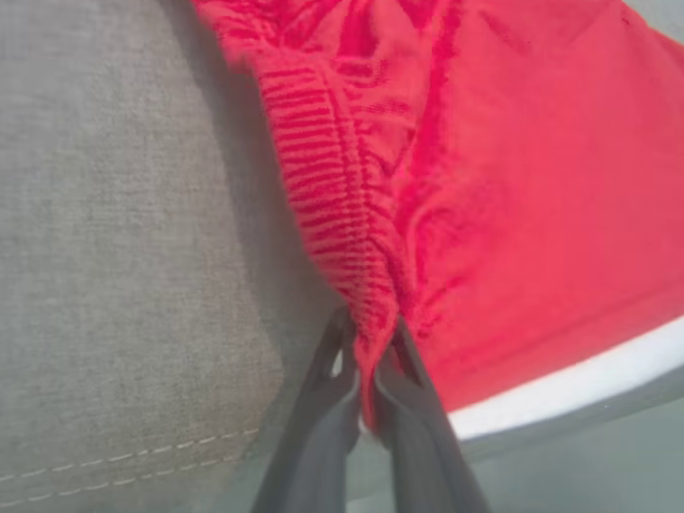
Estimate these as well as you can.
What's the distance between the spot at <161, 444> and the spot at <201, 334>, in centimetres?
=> about 2.9 centimetres
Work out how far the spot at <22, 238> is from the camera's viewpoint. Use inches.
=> about 4.1 inches
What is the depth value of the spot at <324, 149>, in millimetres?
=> about 110 millimetres
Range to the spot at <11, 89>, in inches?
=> about 4.5 inches
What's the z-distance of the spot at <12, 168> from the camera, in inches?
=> about 4.3 inches
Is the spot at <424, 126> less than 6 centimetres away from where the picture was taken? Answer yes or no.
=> no
